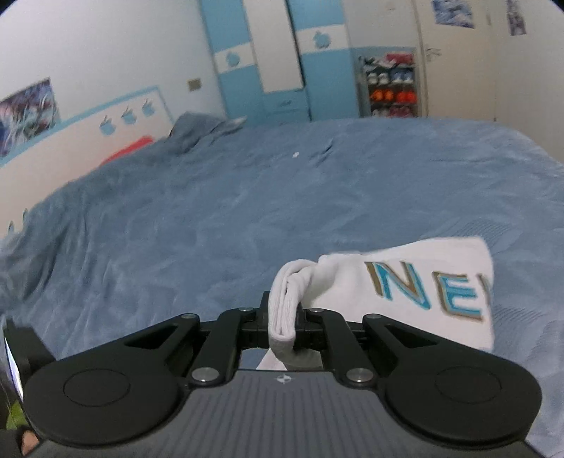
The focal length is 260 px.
distance camera to the spot at <513, 246> ... 0.329 m
the spot at <481, 344> distance to camera ... 0.210 m
farther object (the spot at <286, 202> | the spot at <146, 167>) ... The spot at <146, 167>
lens-to-spot at <488, 222> distance ... 0.389 m
farther of the spot at <312, 254> and the spot at <380, 72> ... The spot at <380, 72>
